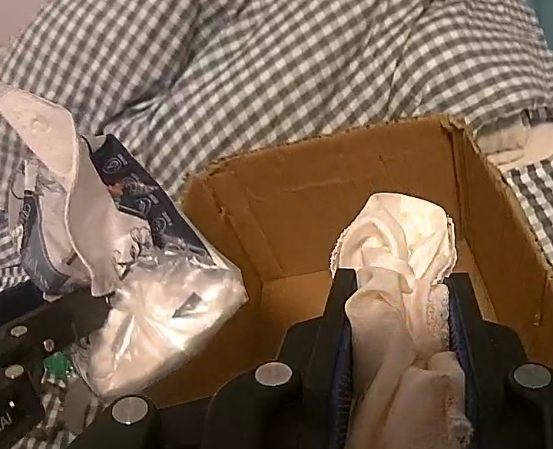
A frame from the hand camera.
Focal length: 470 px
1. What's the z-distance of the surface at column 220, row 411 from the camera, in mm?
75 millimeters
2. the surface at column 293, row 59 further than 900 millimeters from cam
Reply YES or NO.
NO
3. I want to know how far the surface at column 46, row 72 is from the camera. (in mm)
507 millimeters
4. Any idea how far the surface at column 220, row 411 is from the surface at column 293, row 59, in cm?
44.4 centimeters
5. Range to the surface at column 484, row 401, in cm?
7.3 centimeters
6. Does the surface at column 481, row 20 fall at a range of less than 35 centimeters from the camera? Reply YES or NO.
NO
